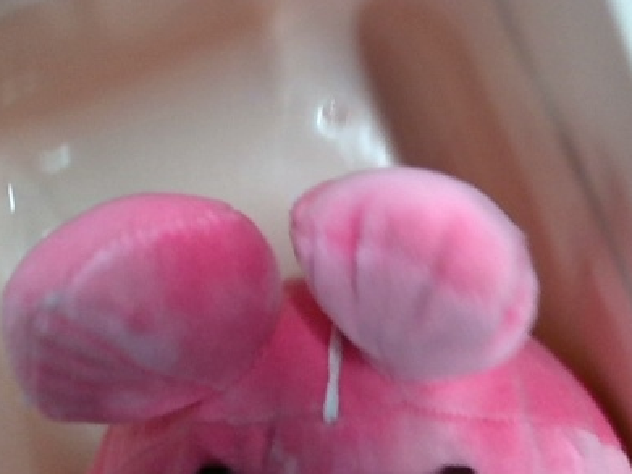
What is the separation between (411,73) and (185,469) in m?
0.169

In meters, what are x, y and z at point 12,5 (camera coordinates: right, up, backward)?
(-0.097, 0.074, -0.217)

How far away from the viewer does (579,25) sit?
0.474 feet

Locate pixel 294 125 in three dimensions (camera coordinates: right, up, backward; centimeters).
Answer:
(-0.8, 4.5, -25.8)

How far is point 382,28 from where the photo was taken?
249 millimetres

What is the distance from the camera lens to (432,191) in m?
0.150

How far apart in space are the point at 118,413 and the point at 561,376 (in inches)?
4.72

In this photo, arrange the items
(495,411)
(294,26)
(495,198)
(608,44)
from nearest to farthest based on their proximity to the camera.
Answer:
(608,44), (495,411), (495,198), (294,26)

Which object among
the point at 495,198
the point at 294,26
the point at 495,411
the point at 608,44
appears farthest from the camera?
the point at 294,26

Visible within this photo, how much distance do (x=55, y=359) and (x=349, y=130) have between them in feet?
0.493

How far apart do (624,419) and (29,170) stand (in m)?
0.238

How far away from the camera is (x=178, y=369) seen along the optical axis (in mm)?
151

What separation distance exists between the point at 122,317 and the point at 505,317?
8.9cm

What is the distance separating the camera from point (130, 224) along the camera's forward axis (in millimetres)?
152

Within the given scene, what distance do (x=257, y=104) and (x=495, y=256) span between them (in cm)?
14.2

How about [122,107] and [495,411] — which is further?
[122,107]

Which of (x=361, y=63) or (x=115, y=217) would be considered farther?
(x=361, y=63)

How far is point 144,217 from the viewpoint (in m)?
0.154

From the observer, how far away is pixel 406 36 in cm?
24.5

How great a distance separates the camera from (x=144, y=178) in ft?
0.848

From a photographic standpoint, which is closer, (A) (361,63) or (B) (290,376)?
(B) (290,376)

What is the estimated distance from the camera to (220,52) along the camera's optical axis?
10.08 inches

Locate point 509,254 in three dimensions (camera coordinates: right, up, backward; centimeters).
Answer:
(4.6, -0.4, -14.5)
